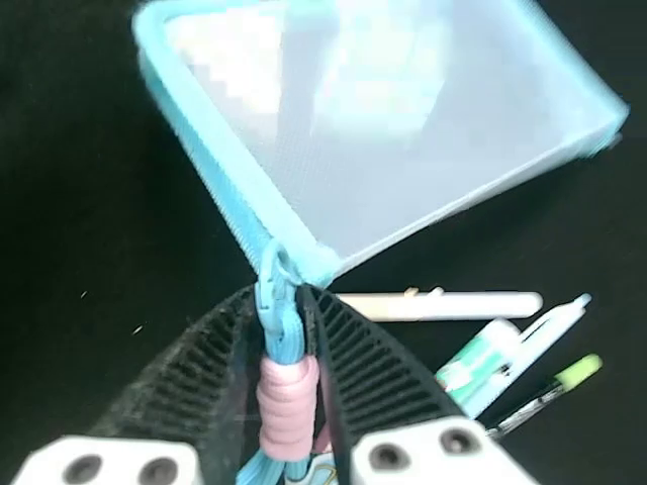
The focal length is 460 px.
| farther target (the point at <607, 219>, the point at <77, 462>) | point at <607, 219> |
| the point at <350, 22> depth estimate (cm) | 24.9 |
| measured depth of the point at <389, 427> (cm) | 8.4 |
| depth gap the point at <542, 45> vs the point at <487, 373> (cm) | 4.4 |
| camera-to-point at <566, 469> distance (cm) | 26.1 |
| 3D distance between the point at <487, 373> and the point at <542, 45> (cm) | 20.2 |
